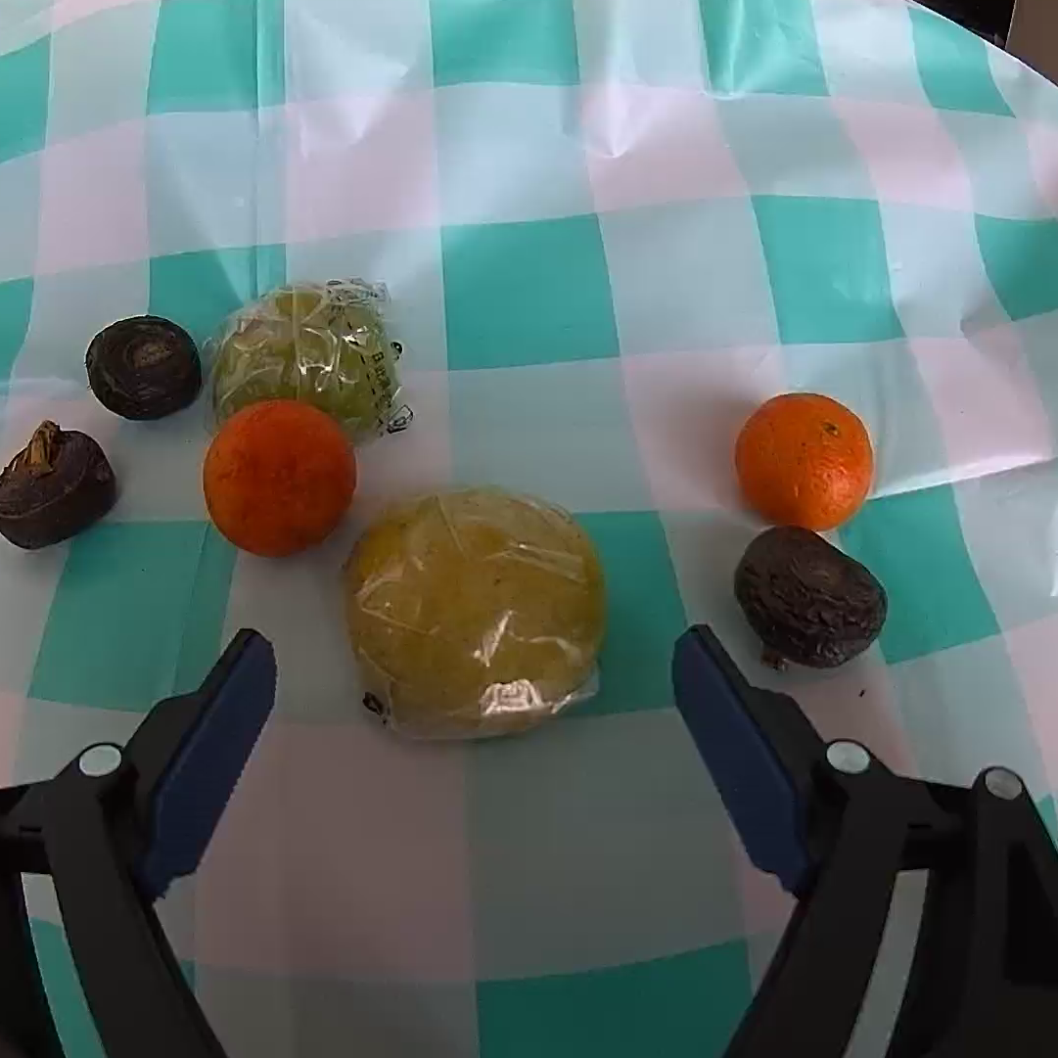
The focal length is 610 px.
What's the plastic-wrapped yellow-green fruit near (477, 627)'s width?
2.2 inches
How distant is the small orange near (279, 479) from the plastic-wrapped yellow-green fruit near (477, 627)?
2.2 inches
Estimate depth: the plastic-wrapped yellow-green fruit near (477, 627).
4.5 inches
From where this photo was taken, how far away is the wrinkled dark fruit near (809, 596)?
4.7 inches
What's the camera's distance to the small orange?
5.2 inches
